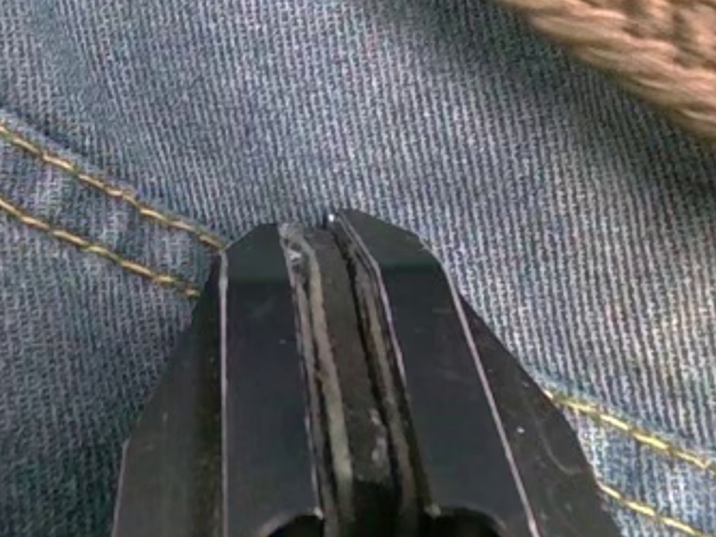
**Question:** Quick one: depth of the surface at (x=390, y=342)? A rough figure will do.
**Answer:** Around 7 cm

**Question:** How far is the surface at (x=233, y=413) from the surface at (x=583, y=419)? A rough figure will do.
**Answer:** Around 5 cm

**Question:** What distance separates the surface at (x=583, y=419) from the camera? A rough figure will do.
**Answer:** Around 10 cm

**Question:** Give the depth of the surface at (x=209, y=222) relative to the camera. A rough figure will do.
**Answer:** Around 10 cm

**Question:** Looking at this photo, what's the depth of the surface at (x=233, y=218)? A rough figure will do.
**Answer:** Around 10 cm

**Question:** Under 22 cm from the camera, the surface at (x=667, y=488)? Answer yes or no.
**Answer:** Yes

